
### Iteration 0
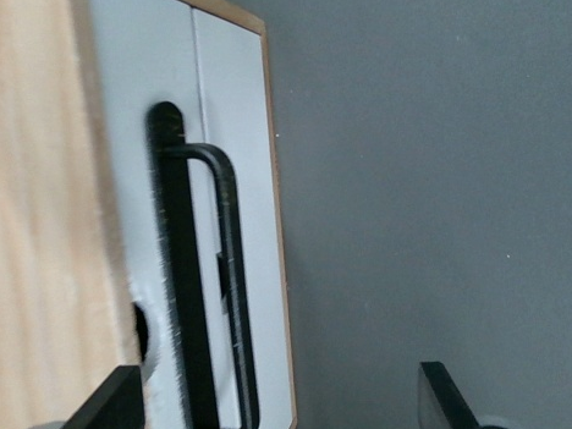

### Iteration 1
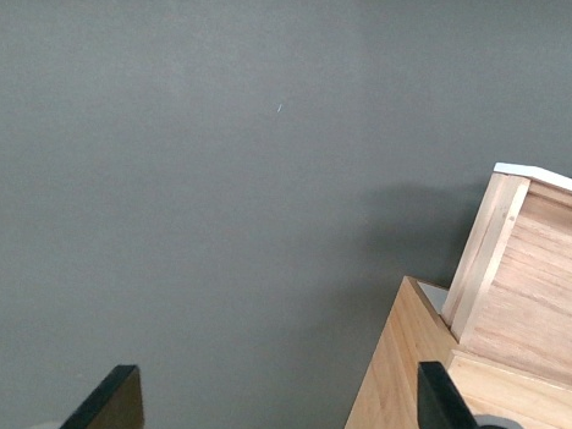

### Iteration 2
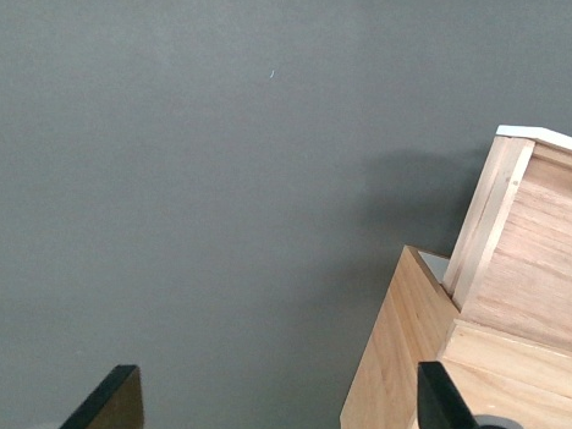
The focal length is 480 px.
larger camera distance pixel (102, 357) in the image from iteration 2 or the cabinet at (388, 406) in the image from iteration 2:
Pixel (102, 357) in the image from iteration 2.
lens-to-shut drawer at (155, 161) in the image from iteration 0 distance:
225 millimeters.
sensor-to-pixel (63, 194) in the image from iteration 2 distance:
579 millimeters.
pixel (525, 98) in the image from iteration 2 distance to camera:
523 millimeters.
